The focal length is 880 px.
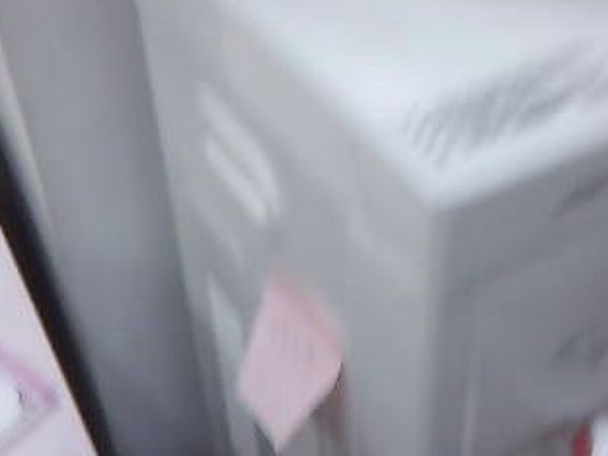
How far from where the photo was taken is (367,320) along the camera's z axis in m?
0.357

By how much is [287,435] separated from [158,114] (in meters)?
0.208

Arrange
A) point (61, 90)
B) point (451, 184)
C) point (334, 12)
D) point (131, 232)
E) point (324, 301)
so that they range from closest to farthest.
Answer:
point (451, 184)
point (334, 12)
point (324, 301)
point (61, 90)
point (131, 232)

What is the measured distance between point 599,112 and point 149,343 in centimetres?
45.1

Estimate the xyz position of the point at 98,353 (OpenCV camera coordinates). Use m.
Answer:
(-0.151, 0.092, 0.651)

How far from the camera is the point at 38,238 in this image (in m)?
0.642

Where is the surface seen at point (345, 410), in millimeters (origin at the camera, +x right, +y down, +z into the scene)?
(19, 85, 422)

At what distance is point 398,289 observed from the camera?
1.050 ft

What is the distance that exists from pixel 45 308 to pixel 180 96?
290 millimetres

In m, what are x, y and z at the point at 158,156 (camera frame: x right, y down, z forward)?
(-0.094, -0.046, 0.568)

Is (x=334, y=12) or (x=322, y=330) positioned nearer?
(x=334, y=12)

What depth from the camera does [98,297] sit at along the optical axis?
619 millimetres

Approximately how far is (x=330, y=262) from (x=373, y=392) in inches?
2.36

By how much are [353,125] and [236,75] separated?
9.7cm

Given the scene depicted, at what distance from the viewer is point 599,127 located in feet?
0.955

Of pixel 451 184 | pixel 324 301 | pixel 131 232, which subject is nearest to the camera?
pixel 451 184

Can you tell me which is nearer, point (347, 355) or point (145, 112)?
point (347, 355)

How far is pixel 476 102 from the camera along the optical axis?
294mm

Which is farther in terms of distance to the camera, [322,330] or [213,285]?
[213,285]

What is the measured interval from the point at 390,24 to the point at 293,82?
0.042 meters

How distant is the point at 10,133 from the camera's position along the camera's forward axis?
0.619 m

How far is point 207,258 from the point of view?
547mm

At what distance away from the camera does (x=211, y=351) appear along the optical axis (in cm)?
63.7
